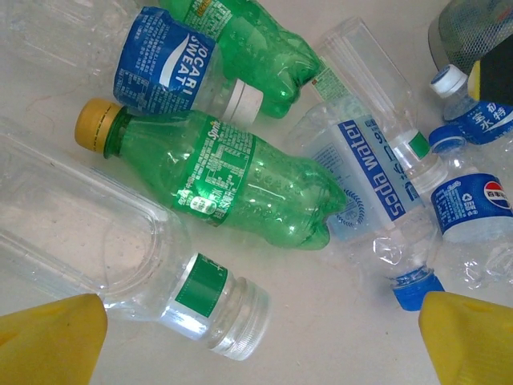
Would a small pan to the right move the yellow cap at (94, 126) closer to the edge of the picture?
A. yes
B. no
A

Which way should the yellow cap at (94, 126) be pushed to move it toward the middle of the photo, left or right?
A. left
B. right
B

